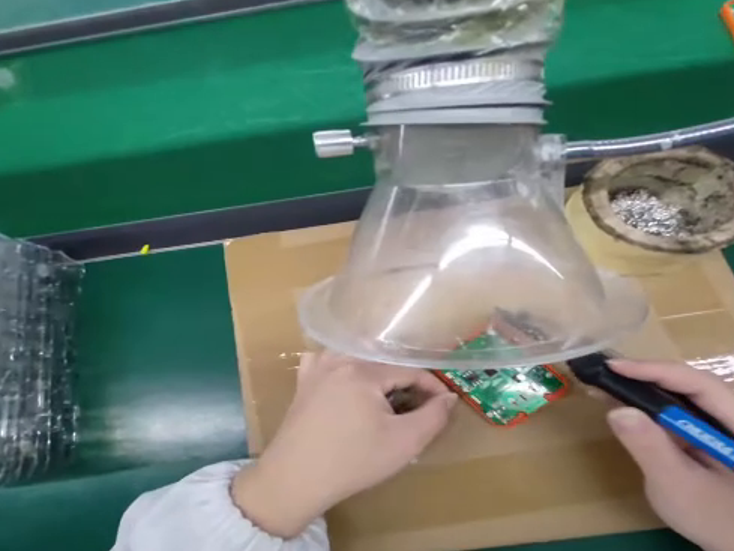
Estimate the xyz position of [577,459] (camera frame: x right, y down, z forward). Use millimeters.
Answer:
(135, 156, 302)

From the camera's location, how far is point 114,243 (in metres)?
0.407

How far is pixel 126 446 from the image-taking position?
1.259 feet

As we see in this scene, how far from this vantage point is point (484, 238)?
0.223 m

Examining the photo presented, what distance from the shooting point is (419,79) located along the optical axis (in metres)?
0.200

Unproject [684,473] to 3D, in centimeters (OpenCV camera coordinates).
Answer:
(15.6, 13.0, 23.2)

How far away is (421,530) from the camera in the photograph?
0.981 feet

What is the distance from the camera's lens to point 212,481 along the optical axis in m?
0.265

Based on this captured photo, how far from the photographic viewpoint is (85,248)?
1.323 ft

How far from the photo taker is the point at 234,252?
38.6 cm

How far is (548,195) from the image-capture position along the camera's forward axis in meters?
0.228

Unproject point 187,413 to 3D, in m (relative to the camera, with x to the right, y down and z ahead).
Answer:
(-0.177, 0.180, 0.462)
